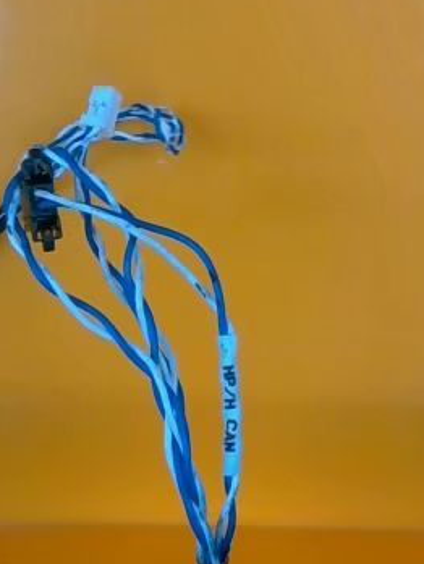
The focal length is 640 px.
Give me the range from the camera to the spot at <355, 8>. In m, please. 0.171
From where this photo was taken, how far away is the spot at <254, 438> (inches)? 8.2
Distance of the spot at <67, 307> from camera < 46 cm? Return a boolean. True
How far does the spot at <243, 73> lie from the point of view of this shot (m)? 0.176
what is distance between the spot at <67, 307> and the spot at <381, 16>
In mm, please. 122
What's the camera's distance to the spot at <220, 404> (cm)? 20.5
